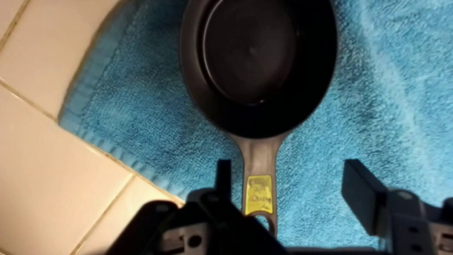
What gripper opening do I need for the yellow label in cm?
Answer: 1.5 centimetres
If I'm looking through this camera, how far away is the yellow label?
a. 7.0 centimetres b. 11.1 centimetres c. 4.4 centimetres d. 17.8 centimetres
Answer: d.
